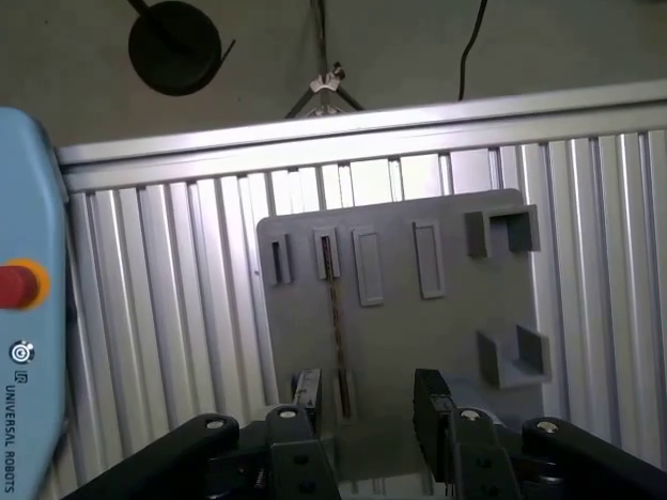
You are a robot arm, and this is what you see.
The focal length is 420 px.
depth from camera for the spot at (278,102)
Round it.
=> 111 centimetres
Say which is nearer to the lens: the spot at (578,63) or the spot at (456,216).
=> The spot at (456,216)
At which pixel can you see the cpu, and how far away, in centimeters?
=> No cpu in view
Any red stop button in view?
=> Yes
